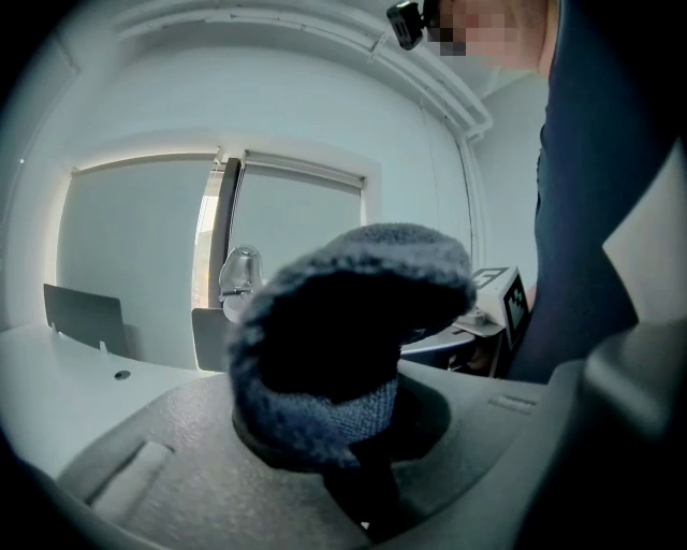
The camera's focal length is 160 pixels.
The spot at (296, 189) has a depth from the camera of 801 mm.
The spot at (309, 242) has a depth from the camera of 832 mm.
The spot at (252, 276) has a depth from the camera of 205 mm.
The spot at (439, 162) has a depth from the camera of 1076 mm.
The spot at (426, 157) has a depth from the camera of 1008 mm.
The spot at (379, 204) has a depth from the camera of 846 mm.
